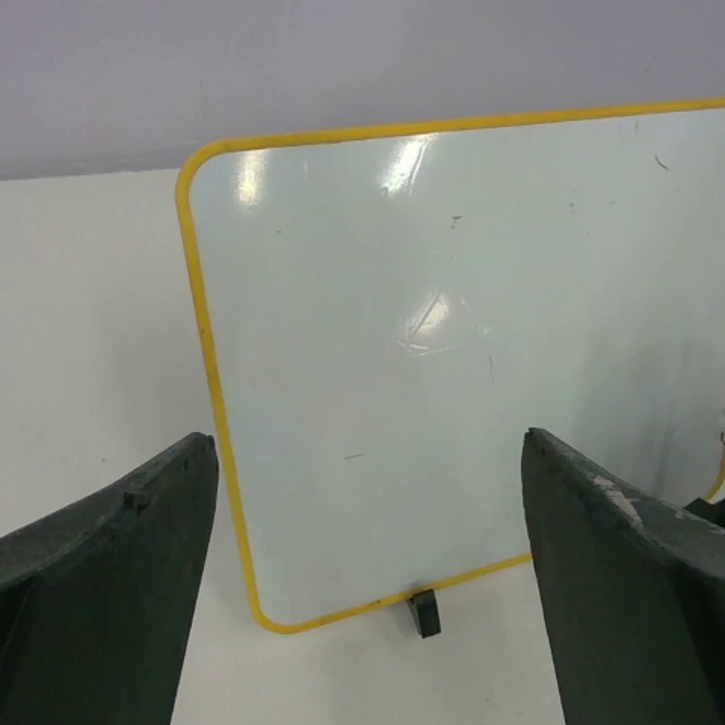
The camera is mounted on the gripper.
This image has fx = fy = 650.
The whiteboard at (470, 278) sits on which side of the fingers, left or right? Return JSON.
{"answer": "right"}
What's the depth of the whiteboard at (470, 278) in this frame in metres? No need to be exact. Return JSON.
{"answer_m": 0.35}
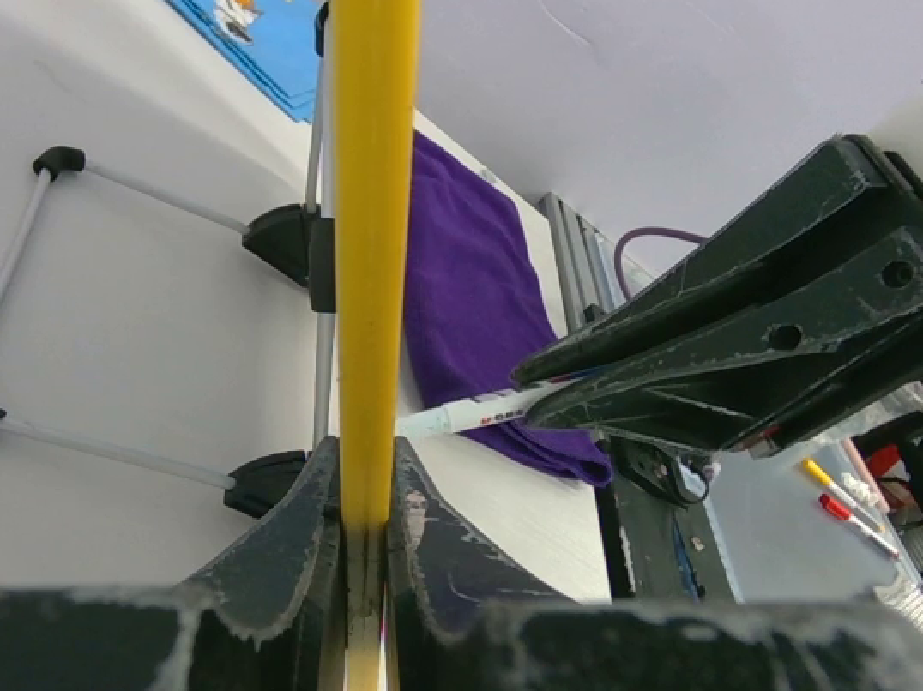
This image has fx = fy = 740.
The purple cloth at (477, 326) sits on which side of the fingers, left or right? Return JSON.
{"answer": "right"}
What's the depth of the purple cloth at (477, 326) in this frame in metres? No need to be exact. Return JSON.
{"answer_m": 0.47}
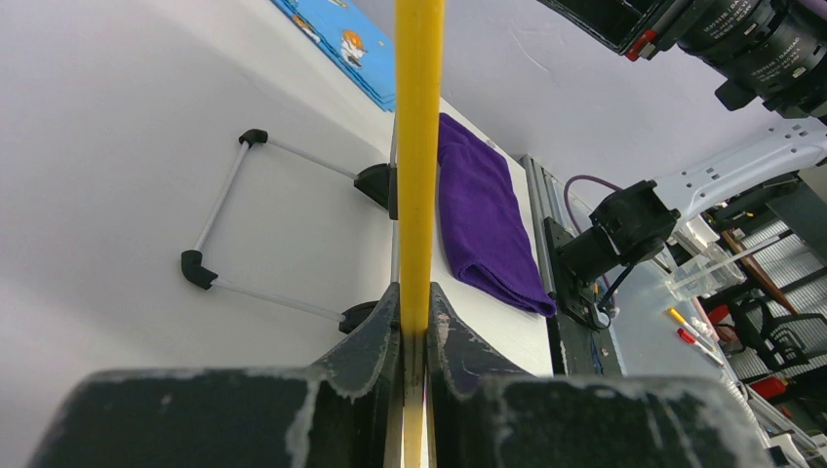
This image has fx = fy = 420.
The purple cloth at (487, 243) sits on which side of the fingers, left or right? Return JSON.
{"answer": "right"}
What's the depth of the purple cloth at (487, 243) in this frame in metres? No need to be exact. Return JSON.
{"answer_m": 0.46}
